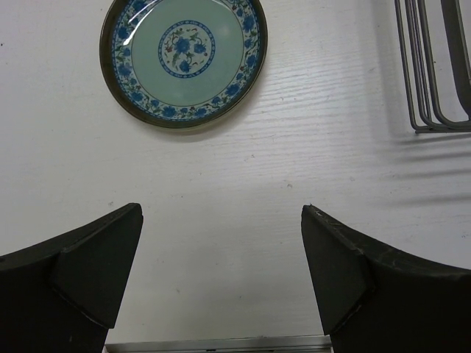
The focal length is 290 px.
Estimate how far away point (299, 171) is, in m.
0.257
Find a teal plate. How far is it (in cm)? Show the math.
Position in the image: (182, 60)
Edges: (101, 63), (263, 63)
Size in pixels = 263 − 101 = 162 px
Actual size ≈ 14.7 cm
Distance = focal length × actual size ÷ size in pixels = 290 × 14.7 ÷ 162 = 26.3 cm
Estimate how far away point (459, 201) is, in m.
0.240
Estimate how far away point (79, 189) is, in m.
0.283
